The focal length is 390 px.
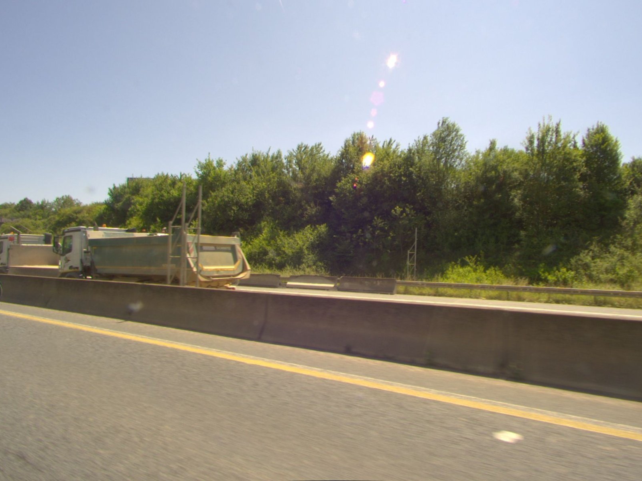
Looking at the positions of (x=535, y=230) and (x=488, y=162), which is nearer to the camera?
(x=535, y=230)

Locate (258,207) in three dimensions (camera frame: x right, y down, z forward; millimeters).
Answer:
(-7172, -3644, 45416)

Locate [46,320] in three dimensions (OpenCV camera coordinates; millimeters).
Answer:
(-6058, 1699, 8881)

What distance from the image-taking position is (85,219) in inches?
2854

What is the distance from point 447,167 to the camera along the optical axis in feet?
99.0

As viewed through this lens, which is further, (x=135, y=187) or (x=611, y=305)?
(x=135, y=187)

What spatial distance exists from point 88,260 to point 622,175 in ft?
110

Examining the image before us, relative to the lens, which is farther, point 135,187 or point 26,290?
point 135,187

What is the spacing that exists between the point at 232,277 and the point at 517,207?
2364 cm

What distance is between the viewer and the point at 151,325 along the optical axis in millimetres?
8179

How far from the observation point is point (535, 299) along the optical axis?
2024 centimetres

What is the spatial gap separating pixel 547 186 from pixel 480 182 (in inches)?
209

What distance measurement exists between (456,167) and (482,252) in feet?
23.7

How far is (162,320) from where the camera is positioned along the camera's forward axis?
8.51 m

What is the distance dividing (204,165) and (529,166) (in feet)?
123

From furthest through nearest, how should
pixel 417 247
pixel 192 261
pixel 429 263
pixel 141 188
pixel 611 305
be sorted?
pixel 141 188, pixel 417 247, pixel 429 263, pixel 611 305, pixel 192 261

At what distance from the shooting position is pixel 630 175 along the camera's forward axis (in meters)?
28.6

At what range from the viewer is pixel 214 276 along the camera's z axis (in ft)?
43.1

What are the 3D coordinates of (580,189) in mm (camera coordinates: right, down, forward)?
(18367, -3488, 27400)

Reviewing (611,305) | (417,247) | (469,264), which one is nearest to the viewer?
(611,305)

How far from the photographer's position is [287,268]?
3389 cm

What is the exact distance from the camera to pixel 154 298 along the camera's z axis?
8967 mm

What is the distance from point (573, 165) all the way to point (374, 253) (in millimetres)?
16549
